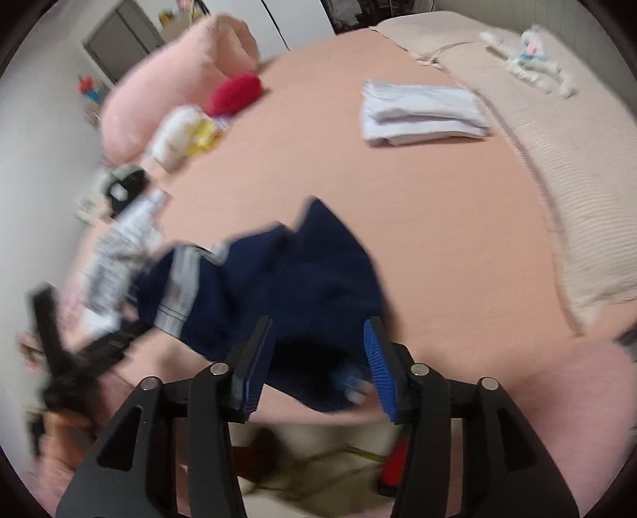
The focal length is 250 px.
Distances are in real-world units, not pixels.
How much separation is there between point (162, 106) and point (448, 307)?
106.9 cm

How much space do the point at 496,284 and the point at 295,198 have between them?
271 mm

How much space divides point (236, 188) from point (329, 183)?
17.8 cm

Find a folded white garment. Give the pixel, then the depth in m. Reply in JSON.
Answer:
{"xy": [422, 112], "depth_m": 0.270}

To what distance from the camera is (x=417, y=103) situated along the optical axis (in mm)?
269

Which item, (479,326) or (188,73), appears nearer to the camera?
(479,326)

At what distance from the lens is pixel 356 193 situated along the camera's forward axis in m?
0.298

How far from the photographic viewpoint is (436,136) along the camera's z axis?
28.8 centimetres

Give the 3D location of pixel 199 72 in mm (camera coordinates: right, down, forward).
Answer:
(-401, -652, 580)

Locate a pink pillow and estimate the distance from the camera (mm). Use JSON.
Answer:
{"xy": [175, 88], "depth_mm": 613}

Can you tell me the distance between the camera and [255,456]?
1.512ft

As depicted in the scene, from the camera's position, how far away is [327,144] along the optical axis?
1.208 feet

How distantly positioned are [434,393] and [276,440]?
717 mm

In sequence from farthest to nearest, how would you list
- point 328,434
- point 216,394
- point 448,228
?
1. point 328,434
2. point 448,228
3. point 216,394

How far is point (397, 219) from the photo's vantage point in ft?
0.849

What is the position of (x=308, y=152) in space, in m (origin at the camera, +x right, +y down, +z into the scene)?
(-0.013, -0.181, 0.375)

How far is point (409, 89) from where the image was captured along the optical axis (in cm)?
28.9

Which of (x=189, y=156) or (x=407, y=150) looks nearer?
(x=407, y=150)

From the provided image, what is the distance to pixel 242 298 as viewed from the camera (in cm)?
20.6
